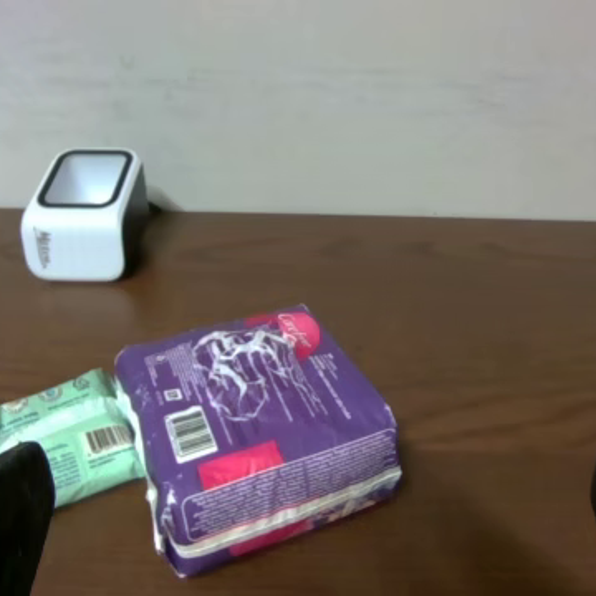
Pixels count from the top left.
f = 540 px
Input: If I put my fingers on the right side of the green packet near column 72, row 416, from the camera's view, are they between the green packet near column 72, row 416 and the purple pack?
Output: yes
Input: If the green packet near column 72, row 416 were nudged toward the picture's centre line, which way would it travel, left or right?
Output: right
